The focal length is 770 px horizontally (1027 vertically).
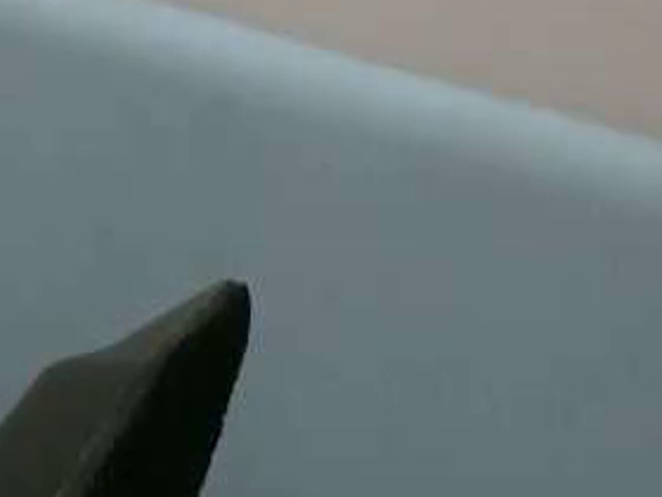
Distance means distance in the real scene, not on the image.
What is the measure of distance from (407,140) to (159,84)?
0.813ft

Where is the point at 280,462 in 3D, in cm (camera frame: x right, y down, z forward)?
(-4.7, 16.0, 77.6)

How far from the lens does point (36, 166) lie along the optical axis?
0.83 m

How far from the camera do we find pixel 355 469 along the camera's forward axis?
74.1 centimetres

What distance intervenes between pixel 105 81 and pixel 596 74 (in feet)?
1.54

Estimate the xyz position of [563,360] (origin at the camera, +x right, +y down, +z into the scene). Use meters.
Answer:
(0.204, 0.074, 0.649)

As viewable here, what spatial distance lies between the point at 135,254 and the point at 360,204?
24.4 cm

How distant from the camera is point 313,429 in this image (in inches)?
29.76

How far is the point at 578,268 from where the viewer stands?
2.070ft

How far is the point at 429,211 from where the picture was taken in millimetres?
678

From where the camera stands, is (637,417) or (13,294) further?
(13,294)

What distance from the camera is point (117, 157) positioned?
0.80 meters

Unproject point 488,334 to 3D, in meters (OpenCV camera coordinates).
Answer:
(0.141, 0.058, 0.673)

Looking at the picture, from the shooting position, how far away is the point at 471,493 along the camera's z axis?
69.6 centimetres

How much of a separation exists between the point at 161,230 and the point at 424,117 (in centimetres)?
28.3

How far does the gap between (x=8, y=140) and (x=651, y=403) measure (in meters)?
0.65

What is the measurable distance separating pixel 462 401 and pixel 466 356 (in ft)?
0.11

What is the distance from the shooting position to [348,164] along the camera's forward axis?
70.5 centimetres

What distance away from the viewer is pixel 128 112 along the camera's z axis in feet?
2.60
